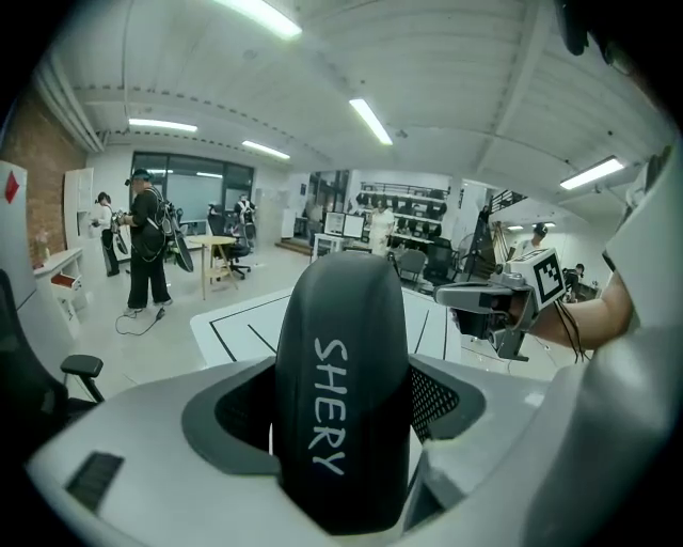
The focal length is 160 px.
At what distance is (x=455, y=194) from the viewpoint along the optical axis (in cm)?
288.3

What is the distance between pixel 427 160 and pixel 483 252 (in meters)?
2.496

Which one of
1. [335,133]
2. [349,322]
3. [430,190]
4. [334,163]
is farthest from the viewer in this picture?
[334,163]

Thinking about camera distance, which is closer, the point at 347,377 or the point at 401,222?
the point at 347,377

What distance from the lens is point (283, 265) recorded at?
3.472m

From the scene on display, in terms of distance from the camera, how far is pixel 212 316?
35.7 centimetres

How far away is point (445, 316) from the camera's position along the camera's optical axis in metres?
0.555

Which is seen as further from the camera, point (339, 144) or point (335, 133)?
point (339, 144)

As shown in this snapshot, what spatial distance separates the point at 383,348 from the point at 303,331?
43mm

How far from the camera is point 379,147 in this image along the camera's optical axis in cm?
292.4

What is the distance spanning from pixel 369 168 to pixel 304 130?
186.0cm

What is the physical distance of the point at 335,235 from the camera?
3.197 metres

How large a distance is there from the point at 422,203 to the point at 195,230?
558.3 centimetres

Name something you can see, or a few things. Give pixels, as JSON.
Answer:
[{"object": "glasses case", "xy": [342, 396]}]

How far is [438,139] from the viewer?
2061mm

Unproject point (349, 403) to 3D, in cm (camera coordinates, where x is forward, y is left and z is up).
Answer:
(7.6, -0.5, -7.2)

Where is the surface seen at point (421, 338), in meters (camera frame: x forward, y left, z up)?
(0.420, -0.231, -0.181)

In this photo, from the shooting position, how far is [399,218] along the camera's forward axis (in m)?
3.214
